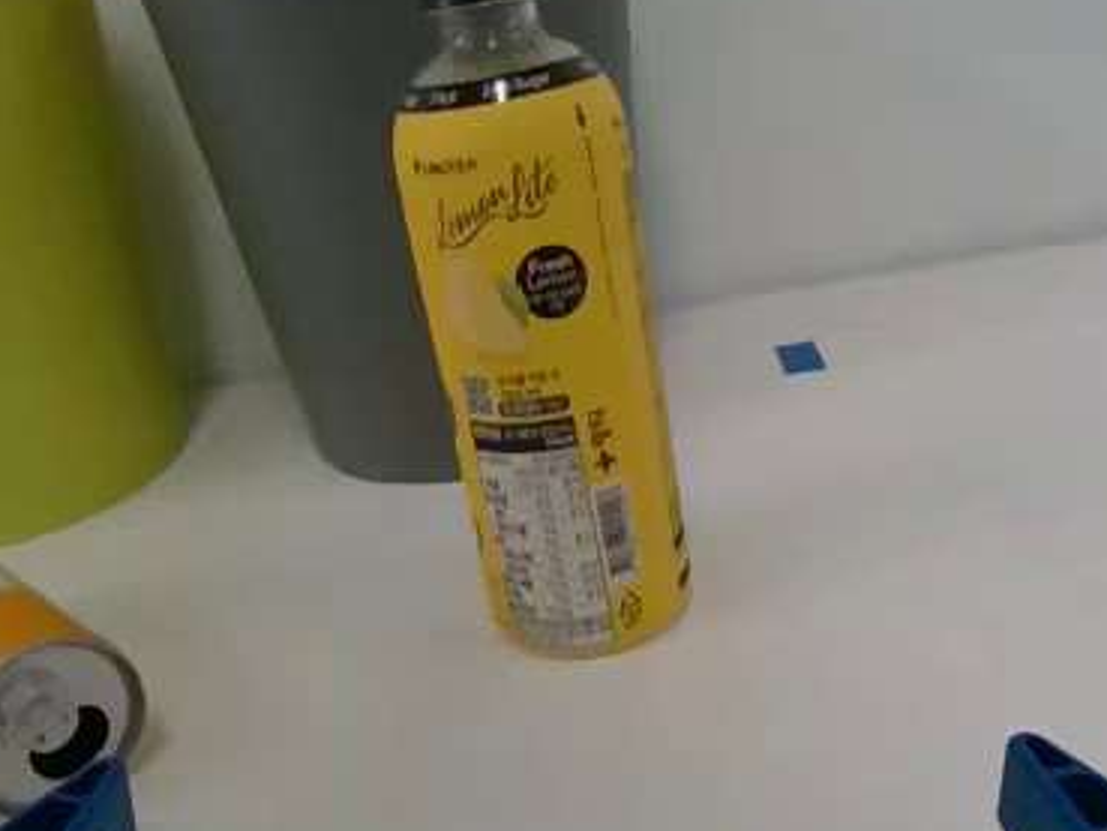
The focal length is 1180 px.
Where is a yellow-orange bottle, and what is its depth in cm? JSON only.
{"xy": [514, 175], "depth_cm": 29.0}
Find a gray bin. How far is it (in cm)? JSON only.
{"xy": [295, 49], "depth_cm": 40.1}
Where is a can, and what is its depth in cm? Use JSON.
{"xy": [10, 694], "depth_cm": 31.3}
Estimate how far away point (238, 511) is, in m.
0.495
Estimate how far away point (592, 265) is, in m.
0.303
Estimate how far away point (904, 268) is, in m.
0.642
